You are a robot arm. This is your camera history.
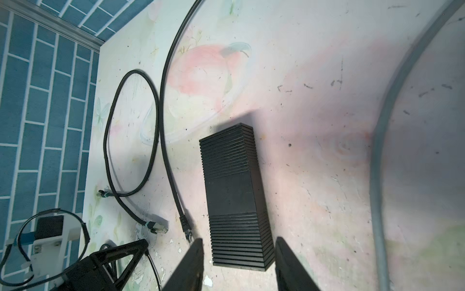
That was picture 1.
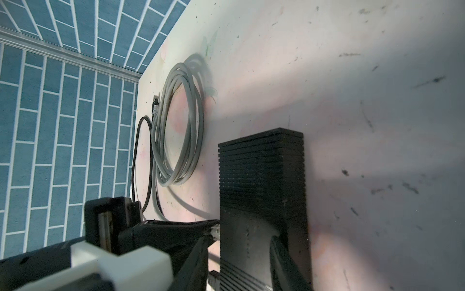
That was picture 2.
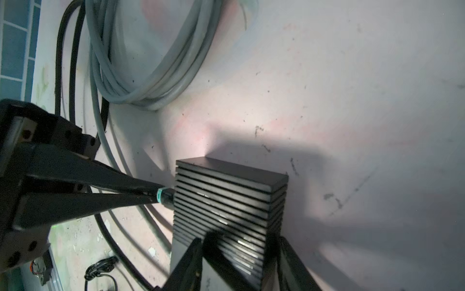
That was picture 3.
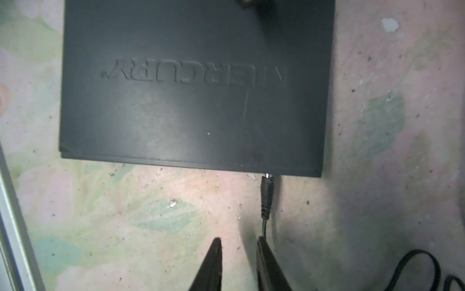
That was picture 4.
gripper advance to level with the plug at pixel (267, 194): 2.8 cm.
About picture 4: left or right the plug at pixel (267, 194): Right.
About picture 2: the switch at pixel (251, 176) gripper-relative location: 1.2 cm to the right; 2.2 cm up; 3.3 cm forward.
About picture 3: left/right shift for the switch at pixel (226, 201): 0.4 cm to the left.
